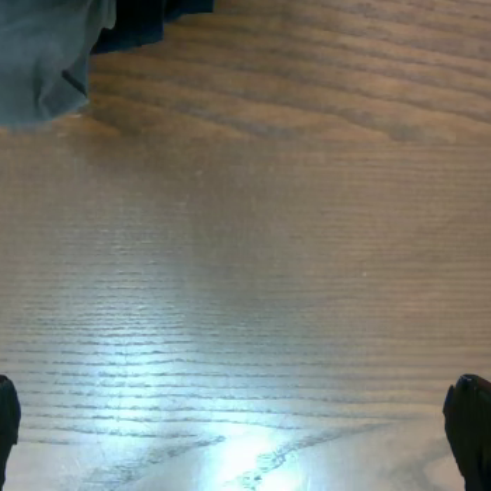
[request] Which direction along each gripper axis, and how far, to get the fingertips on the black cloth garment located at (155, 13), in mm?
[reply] 33 millimetres to the left; 73 millimetres up; 141 millimetres forward
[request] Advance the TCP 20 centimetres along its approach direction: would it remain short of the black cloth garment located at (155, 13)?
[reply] no
